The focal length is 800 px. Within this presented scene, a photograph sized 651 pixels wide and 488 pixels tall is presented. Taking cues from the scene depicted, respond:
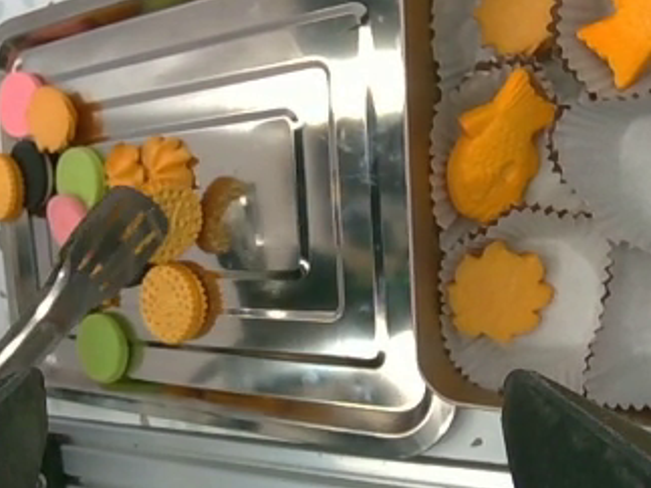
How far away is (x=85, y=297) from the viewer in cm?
39.8

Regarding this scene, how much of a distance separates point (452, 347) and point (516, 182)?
0.244 ft

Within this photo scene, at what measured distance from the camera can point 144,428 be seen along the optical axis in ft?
1.644

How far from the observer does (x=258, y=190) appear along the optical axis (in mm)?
430

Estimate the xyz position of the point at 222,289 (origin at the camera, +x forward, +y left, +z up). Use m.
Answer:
(0.452, 0.059, -0.026)

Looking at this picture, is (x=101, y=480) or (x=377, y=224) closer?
(x=377, y=224)

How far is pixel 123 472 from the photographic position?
1.689 feet

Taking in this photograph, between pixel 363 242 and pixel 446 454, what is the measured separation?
11.0 cm

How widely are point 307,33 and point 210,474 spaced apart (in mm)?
260

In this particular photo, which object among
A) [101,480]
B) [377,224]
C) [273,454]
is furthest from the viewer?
[101,480]

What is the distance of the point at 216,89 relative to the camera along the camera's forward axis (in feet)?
1.450

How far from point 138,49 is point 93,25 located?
1.66 inches

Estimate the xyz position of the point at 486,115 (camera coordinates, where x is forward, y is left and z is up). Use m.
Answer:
(0.320, -0.063, 0.050)

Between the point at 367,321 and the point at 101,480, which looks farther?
the point at 101,480

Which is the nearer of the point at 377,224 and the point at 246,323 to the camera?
the point at 377,224

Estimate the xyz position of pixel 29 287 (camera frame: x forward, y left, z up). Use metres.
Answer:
(0.555, 0.212, -0.031)

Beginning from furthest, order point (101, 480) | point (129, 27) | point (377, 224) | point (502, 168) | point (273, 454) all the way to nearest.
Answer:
point (101, 480)
point (129, 27)
point (273, 454)
point (377, 224)
point (502, 168)

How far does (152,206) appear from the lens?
0.414 meters

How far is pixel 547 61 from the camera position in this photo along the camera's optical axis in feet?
1.051

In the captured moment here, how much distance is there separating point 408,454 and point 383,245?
0.102 m

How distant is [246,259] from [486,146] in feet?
0.544

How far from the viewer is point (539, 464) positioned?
129mm

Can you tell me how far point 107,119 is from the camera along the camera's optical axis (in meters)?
0.495
